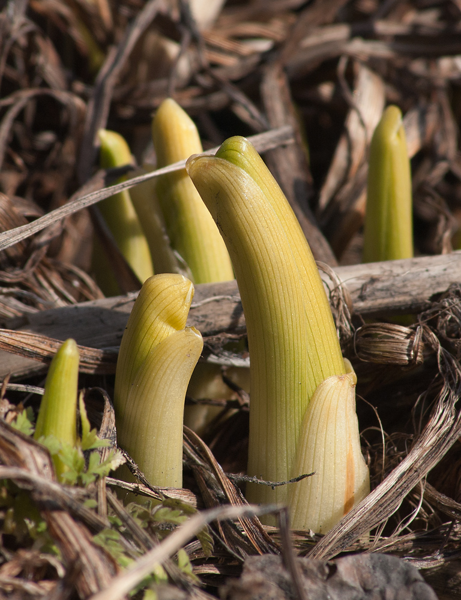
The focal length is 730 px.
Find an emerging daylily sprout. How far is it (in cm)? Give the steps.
Position in the image: (274, 311)
Edges: (241, 137), (310, 524)
Span in pixels = √((310 − 241)² + (524 − 137)²) = 393 px
True span ≈ 9.8 cm
Distance = focal length × true span ÷ span in pixels = 730 × 9.8 ÷ 393 = 18.2 cm
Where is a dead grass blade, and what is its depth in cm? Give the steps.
Position in the image: (227, 492)
Edges: (184, 426), (268, 552)
Span in pixels = √((268 − 184)² + (552 − 426)²) = 151 px
True span ≈ 3.9 cm
Distance = focal length × true span ÷ span in pixels = 730 × 3.9 ÷ 151 = 18.9 cm
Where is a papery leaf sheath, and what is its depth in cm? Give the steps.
Position in the image: (329, 458)
Edges: (319, 532), (345, 360)
Span in pixels = √((345 − 319)² + (532 − 360)²) = 174 px
True span ≈ 4.4 cm
Distance = focal length × true span ÷ span in pixels = 730 × 4.4 ÷ 174 = 18.5 cm
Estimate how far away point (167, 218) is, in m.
0.236
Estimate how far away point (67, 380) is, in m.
0.163
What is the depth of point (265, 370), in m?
0.186
